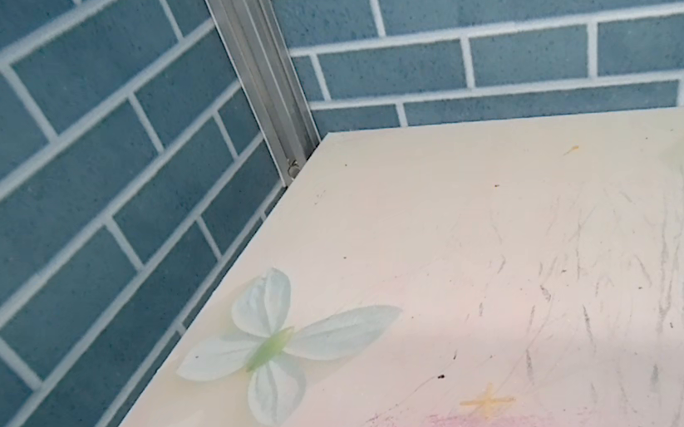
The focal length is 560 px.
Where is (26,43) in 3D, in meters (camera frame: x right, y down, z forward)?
(-0.152, -0.074, 0.351)

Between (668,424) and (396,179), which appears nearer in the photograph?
(668,424)

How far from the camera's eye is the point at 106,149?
383 millimetres

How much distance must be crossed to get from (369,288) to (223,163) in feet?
0.64

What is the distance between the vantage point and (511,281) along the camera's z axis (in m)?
0.28

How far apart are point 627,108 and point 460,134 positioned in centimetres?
12.8

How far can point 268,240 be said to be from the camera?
38.1 cm

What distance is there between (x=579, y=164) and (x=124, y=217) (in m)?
0.28

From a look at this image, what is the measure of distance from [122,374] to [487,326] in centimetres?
23.3

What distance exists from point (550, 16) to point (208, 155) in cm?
26.1

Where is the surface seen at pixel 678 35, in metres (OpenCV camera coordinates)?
(0.228, -0.113, 0.371)

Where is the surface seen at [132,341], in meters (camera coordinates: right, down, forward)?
(-0.127, 0.079, 0.378)

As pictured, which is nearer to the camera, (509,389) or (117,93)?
(509,389)

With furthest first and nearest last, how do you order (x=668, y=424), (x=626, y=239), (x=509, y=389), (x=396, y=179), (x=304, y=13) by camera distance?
(x=304, y=13)
(x=396, y=179)
(x=626, y=239)
(x=509, y=389)
(x=668, y=424)

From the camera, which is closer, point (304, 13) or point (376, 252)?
point (376, 252)

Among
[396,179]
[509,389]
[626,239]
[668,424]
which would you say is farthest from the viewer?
[396,179]

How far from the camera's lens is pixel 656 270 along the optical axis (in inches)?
9.87

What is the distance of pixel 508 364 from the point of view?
0.24 m

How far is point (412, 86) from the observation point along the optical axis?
478 mm

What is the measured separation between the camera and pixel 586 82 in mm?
414

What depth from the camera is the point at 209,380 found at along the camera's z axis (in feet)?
0.96

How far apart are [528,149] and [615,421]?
0.22 meters

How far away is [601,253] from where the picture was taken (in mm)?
274
